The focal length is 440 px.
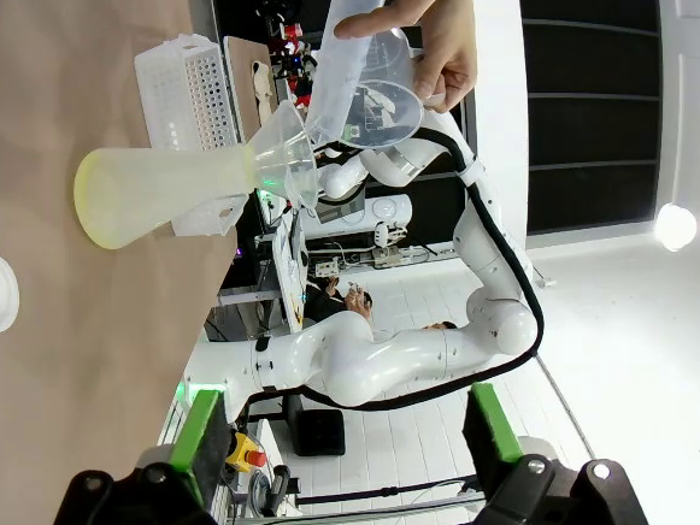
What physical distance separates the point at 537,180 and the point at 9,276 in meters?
5.292

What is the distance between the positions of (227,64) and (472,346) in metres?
1.338

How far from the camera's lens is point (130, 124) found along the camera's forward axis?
1.575 ft

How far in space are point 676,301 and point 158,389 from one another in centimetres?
507.8

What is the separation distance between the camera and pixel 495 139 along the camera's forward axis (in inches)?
174.31

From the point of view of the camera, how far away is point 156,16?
563 millimetres

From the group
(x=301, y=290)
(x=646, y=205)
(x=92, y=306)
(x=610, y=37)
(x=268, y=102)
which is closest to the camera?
(x=92, y=306)

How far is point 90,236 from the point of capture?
37.0 centimetres

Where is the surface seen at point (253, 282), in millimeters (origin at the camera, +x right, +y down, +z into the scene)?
(-664, 135, 2955)

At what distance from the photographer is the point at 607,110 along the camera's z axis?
4452 millimetres

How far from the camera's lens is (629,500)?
7.8 centimetres

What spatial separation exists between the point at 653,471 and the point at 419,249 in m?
3.639

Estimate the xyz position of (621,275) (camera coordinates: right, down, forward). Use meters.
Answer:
(3.147, 0.127, 4.391)

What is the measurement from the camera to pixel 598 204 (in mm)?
5028

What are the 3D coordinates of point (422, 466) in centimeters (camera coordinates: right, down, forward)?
(49.3, 138.5, 271.6)

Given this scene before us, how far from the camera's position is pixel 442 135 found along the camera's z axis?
717 mm

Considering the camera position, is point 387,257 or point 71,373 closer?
point 71,373

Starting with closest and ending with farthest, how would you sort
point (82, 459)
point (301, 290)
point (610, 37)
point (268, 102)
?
point (82, 459), point (268, 102), point (301, 290), point (610, 37)

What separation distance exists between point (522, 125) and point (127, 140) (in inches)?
183.47

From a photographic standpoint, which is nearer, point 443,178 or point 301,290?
point 301,290

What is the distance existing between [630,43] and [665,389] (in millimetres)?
4001

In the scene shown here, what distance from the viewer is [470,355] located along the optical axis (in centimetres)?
81.5
